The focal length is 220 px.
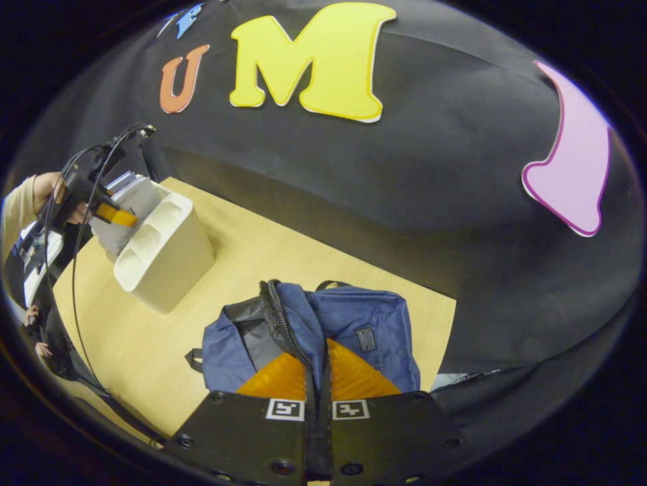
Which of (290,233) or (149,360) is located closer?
(149,360)

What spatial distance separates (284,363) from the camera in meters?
0.104

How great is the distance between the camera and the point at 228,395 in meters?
0.061

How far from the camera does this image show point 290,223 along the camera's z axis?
1.891 feet

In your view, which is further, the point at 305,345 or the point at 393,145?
the point at 393,145

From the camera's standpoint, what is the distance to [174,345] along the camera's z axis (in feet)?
1.164

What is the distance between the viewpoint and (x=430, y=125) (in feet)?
0.825

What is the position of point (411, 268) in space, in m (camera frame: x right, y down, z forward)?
(0.194, 0.059, 0.458)

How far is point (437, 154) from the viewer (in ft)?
0.892

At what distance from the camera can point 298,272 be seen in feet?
1.670

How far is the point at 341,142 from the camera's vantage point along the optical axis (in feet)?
1.116

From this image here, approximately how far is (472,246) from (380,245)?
19.2 centimetres

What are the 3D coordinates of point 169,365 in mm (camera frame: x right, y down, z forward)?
(-335, 291, 319)

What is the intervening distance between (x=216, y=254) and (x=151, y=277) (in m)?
0.220

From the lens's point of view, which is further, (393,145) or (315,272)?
(315,272)

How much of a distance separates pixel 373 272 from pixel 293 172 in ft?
1.033

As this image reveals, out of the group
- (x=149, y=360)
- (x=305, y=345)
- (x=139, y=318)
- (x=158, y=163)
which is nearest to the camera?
(x=305, y=345)

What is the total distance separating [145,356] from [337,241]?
1.898 ft

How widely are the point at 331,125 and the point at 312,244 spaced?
33.4cm

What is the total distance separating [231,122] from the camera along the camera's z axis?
0.428 meters

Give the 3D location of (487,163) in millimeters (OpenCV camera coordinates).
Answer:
(234, -136, 234)

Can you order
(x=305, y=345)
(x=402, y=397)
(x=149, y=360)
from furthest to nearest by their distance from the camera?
(x=149, y=360) > (x=305, y=345) > (x=402, y=397)

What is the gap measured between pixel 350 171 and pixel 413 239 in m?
0.180
